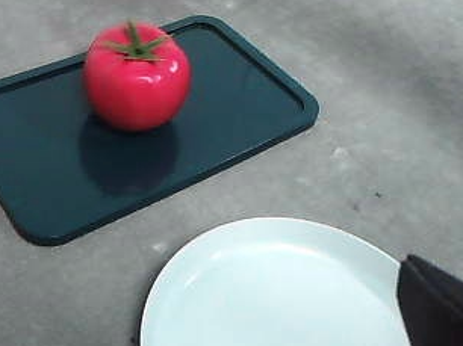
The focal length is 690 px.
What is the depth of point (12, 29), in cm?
62.1
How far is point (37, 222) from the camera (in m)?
0.45
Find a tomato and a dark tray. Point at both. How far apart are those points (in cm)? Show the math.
Tomato: at (133, 71), depth ≈ 49.0 cm
Dark tray: at (67, 174), depth ≈ 48.8 cm
Offset in the image plane ≈ 8.7 cm
Depth offset = 49.0 - 48.8 = 0.2 cm
Straight-line distance = √(offset in the image plane² + depth offset²) = √(8.7² + 0.2²) = 8.7 cm
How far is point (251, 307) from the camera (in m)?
0.42
